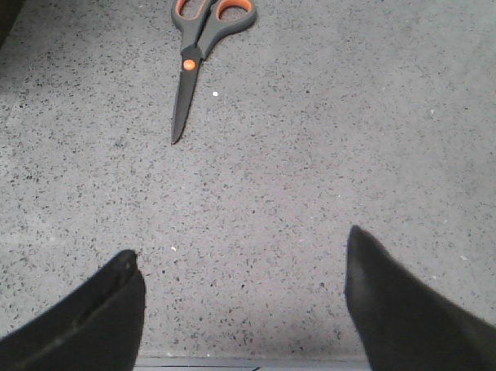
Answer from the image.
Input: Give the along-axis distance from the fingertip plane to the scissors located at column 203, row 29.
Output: 0.295 metres more.
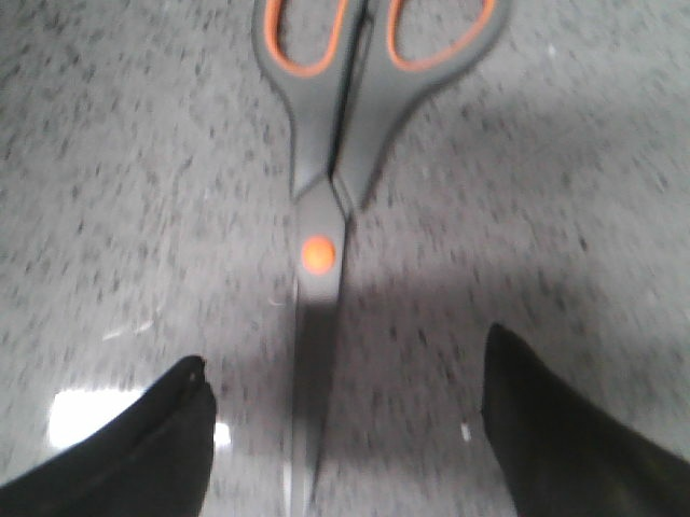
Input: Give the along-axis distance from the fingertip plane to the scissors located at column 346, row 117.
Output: 0.072 metres more.
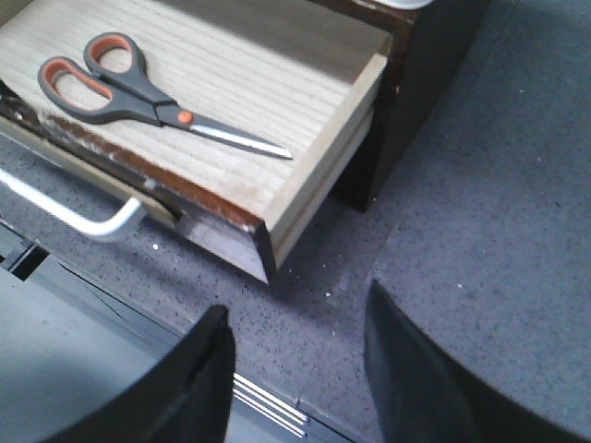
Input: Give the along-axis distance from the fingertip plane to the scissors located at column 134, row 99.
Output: 0.234 metres more.
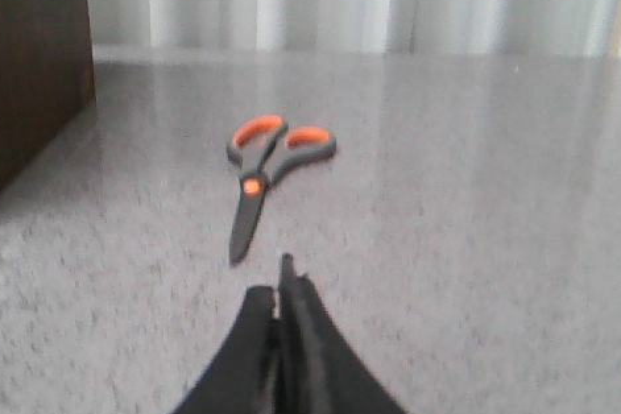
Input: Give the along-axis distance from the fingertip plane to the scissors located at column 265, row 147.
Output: 0.337 metres more.
